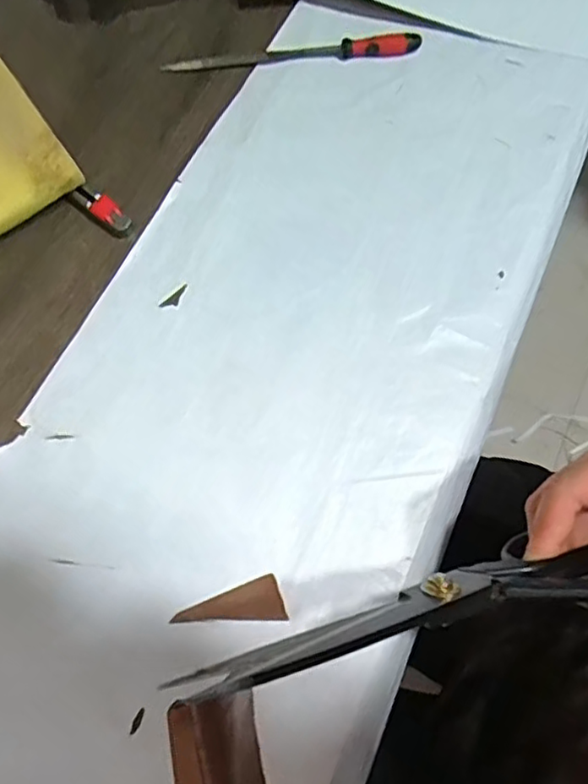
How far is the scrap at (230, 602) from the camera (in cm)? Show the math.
Edges: (169, 620), (288, 617)
True size ≈ 6.4 cm
Apparent size = √((288 - 169)² + (620 - 617)²) = 119 px
Focal length ≈ 620 px
Depth = focal length · true size / apparent size = 620 · 6.4 / 119 = 33.3 cm
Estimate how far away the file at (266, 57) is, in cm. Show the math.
Edges: (163, 65), (419, 46)
True size ≈ 19.6 cm
Apparent size = √((419 - 163)² + (65 - 46)²) = 257 px
Depth = focal length · true size / apparent size = 620 · 19.6 / 257 = 47.3 cm
